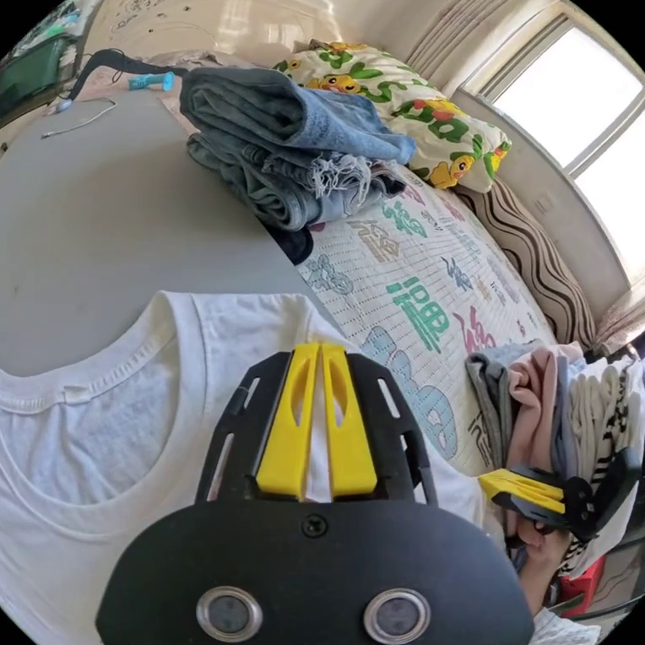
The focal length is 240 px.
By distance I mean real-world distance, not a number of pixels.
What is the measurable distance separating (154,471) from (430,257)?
468 millimetres

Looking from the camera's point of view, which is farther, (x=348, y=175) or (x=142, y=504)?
(x=348, y=175)

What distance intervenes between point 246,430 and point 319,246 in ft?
0.80

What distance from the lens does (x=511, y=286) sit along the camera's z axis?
60.9 cm

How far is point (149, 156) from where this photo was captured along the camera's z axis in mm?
242

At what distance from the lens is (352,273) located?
0.28 meters

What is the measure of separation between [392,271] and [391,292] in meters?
0.04

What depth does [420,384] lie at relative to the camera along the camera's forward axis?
0.790 feet

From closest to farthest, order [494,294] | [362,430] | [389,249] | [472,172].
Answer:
[362,430] → [389,249] → [494,294] → [472,172]

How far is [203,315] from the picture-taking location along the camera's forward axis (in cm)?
16.6

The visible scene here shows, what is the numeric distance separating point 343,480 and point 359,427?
20 mm

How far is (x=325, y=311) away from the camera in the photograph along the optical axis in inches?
9.05

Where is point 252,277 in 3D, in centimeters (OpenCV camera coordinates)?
(-6.5, -4.2, 21.2)

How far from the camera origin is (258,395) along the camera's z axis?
0.09 m

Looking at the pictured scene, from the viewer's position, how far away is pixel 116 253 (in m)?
0.16

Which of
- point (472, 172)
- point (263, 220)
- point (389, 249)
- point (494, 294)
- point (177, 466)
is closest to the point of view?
point (177, 466)

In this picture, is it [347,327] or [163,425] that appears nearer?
[163,425]

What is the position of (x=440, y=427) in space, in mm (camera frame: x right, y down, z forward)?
(129, 112, 223)

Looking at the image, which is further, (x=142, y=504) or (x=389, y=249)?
(x=389, y=249)

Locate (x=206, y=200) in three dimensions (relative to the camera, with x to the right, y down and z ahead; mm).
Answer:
(-135, -145, 240)

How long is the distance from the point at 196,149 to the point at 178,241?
0.20 m

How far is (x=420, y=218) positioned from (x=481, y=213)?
69.3 cm

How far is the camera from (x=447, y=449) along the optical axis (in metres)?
0.21
